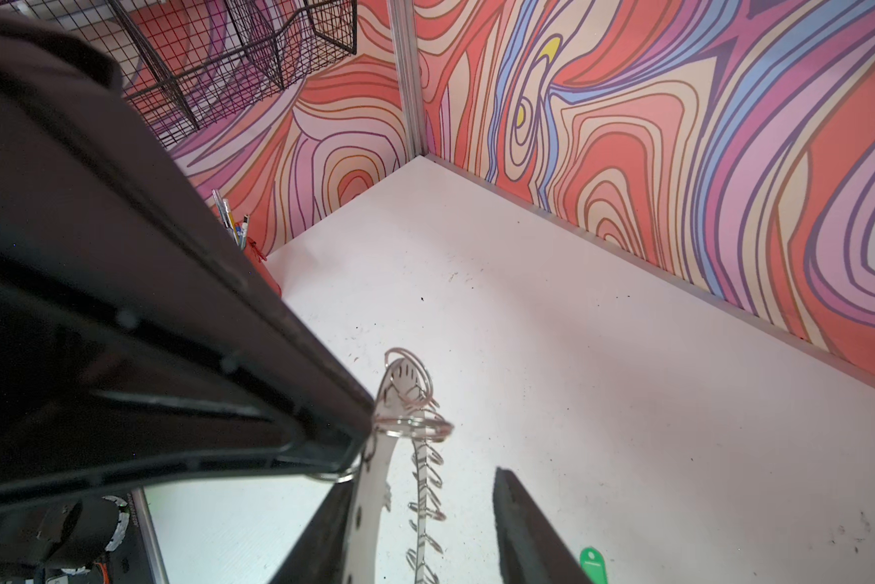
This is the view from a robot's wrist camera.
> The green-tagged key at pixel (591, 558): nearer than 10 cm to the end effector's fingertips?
no
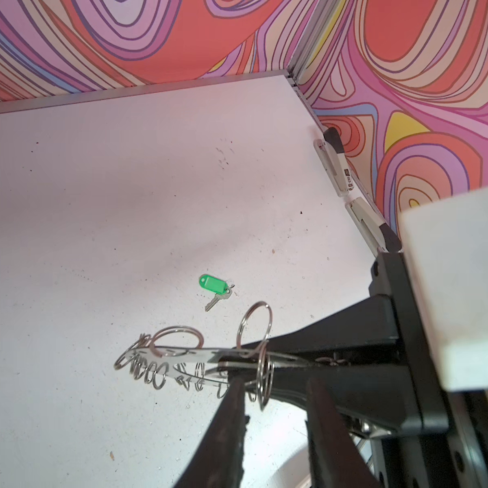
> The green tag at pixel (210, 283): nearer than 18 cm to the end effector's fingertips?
no
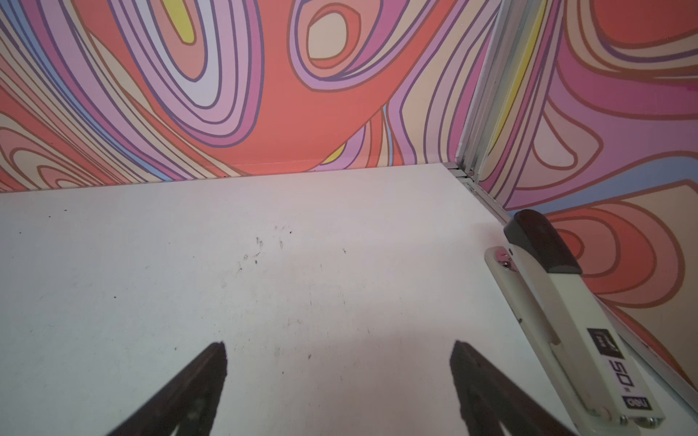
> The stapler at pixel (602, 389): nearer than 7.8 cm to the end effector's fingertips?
no
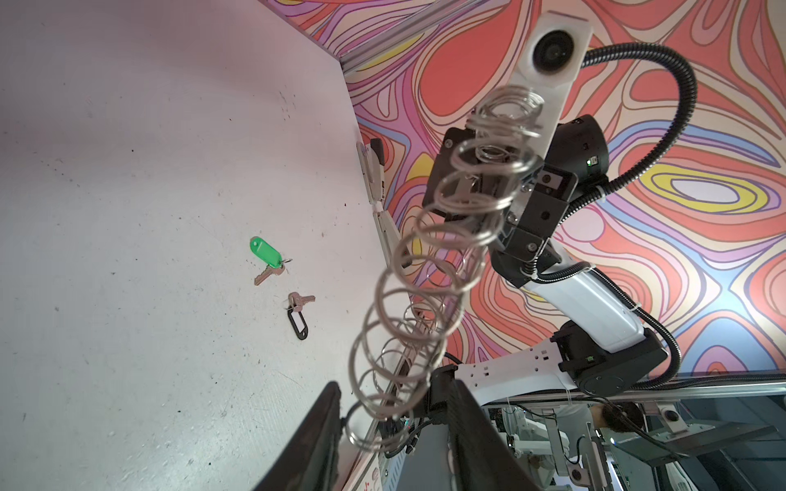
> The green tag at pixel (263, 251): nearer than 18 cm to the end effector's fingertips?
no
